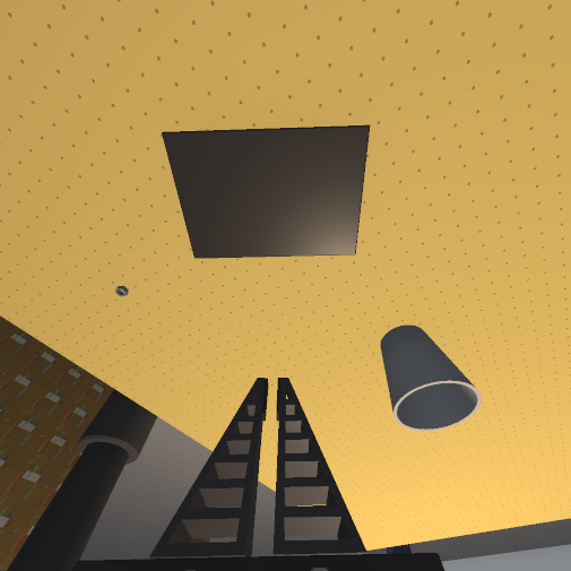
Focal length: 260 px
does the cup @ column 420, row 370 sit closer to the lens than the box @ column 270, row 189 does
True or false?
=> false
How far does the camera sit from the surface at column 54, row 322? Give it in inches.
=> 11.5 in
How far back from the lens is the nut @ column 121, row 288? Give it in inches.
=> 10.2 in
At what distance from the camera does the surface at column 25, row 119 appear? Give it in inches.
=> 7.7 in
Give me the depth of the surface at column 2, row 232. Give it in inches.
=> 9.4 in
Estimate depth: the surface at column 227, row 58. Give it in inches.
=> 6.8 in
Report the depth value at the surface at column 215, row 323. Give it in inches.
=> 11.2 in
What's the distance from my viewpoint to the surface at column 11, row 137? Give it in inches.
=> 7.9 in
